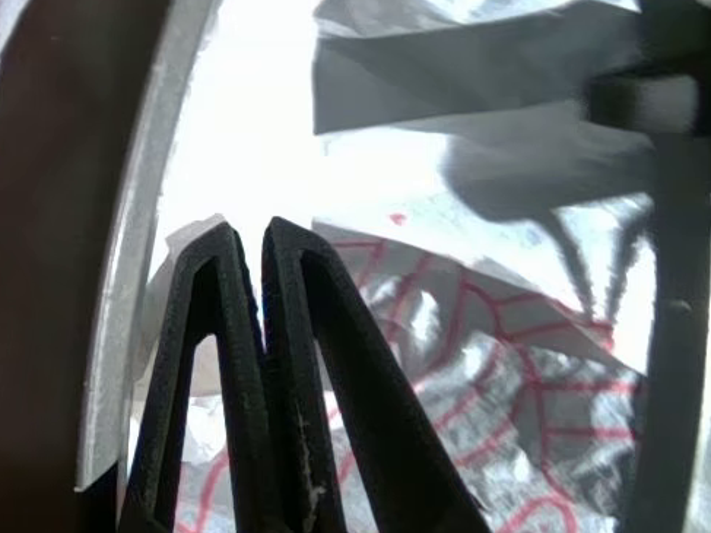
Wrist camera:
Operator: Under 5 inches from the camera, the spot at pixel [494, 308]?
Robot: no
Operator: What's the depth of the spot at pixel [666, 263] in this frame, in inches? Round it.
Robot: 11 inches
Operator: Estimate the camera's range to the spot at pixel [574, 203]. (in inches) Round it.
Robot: 10 inches
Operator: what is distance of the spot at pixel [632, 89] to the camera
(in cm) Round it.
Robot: 24 centimeters
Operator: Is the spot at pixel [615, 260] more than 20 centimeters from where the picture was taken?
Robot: yes
